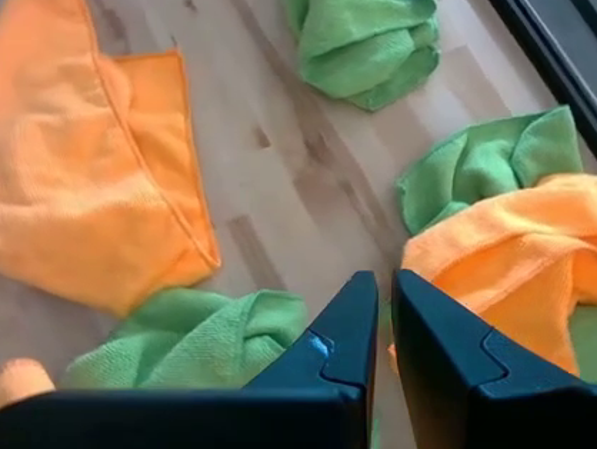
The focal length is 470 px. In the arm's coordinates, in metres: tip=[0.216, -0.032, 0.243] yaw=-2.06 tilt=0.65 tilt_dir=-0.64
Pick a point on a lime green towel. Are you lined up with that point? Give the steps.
Lime green towel: at (200, 339)
Where the gripper would land if lowered straight down: (324, 332)
Error right in the picture ~ -0.084 m
Error up in the picture ~ -0.006 m
Picture right, in the arm's axes = (cos(yaw), sin(yaw)) = (cos(-2.06), sin(-2.06)) = (-0.470, -0.883)
Picture up, in the arm's axes = (-sin(yaw), cos(yaw)) = (0.883, -0.470)
Move = error right * picture right + error up * picture up = -0.084 * (-0.470, -0.883) + (-0.006) * (0.883, -0.470) = (0.034, 0.077) m
New position = tip + move = (0.216, -0.032) + (0.034, 0.077) = (0.250, 0.045) m
Length of the move = sqrt(0.034**2 + 0.077**2) = 0.084 m
Lined up (within 0.02 m)? 0.084 >= 0.02, so no
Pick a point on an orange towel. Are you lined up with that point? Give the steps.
Orange towel: at (70, 199)
Where the gripper would land if lowered straight down: (324, 332)
Error right in the picture ~ -0.184 m
Error up in the picture ~ 0.089 m
Picture right, in the arm's axes = (cos(yaw), sin(yaw)) = (cos(-2.06), sin(-2.06)) = (-0.470, -0.883)
Picture up, in the arm's axes = (-sin(yaw), cos(yaw)) = (0.883, -0.470)
Move = error right * picture right + error up * picture up = -0.184 * (-0.470, -0.883) + 0.089 * (0.883, -0.470) = (0.165, 0.121) m
New position = tip + move = (0.216, -0.032) + (0.165, 0.121) = (0.381, 0.089) m
Length of the move = sqrt(0.165**2 + 0.121**2) = 0.205 m
Lined up (within 0.02 m)? 0.205 >= 0.02, so no
